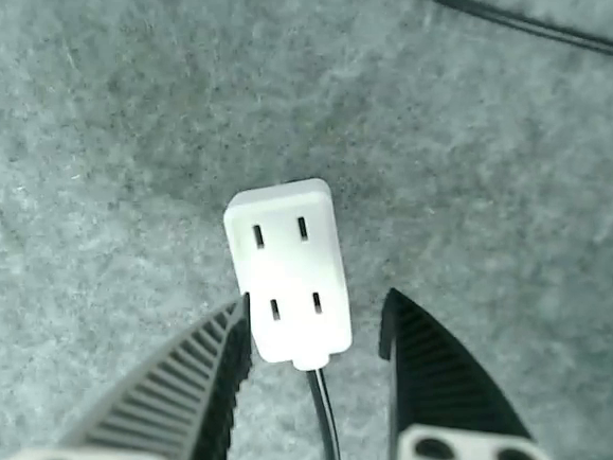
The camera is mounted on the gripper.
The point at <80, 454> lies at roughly 7.4 cm from the camera.
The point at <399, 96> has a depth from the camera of 13.7 cm.
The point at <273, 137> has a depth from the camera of 14.3 cm.
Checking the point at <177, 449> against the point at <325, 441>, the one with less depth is the point at <177, 449>.
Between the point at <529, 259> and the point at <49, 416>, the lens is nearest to the point at <529, 259>.
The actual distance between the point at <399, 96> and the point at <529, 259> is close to 6.3 cm.
